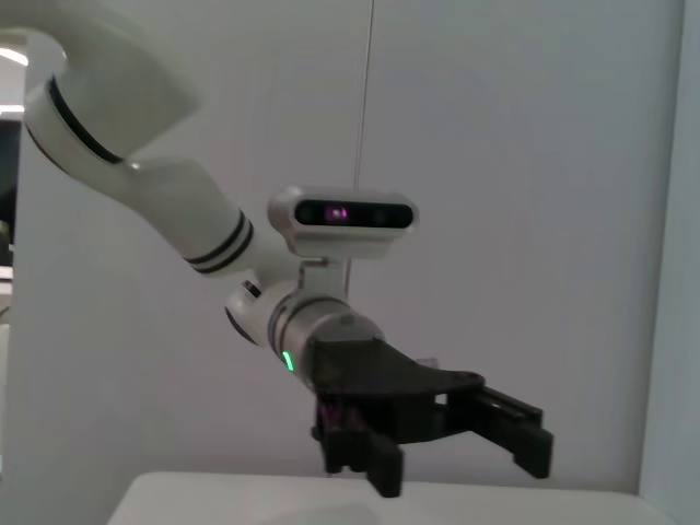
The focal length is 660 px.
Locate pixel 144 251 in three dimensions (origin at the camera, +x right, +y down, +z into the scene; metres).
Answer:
(-0.232, -0.014, 0.725)

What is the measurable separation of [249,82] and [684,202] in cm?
50.9

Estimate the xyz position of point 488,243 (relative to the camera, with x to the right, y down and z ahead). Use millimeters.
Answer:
(154, -24, 778)

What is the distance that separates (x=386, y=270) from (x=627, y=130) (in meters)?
0.330

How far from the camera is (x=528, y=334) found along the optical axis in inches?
31.21

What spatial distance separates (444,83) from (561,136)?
0.152 metres

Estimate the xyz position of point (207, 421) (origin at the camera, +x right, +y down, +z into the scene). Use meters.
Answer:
(-0.168, 0.176, 0.744)

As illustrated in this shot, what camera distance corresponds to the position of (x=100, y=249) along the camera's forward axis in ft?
2.357

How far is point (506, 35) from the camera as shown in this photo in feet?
2.501

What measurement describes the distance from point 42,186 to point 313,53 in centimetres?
32.3

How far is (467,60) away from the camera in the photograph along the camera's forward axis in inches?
29.88

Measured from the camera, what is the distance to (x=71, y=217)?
0.711 meters

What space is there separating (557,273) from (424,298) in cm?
16.4

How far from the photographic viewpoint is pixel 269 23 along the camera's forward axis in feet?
2.391

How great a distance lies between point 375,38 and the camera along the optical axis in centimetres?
74.5

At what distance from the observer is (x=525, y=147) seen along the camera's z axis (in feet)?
2.545

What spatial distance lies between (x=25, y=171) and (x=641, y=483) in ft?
2.600

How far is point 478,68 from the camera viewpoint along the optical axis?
0.761m
